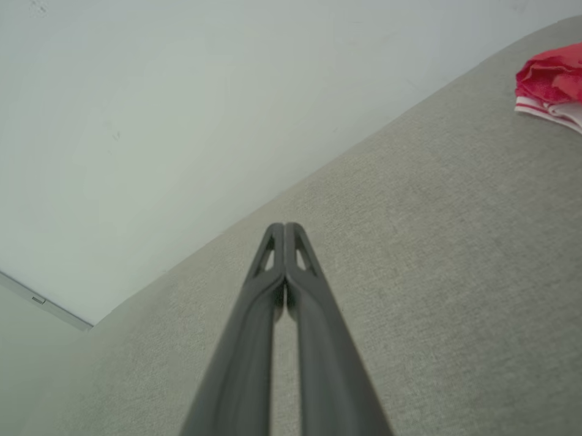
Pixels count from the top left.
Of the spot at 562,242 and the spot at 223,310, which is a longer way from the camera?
The spot at 223,310.
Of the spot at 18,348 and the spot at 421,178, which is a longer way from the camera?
The spot at 18,348.
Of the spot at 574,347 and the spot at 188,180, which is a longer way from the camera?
The spot at 188,180.
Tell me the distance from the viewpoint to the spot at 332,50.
53.8cm.
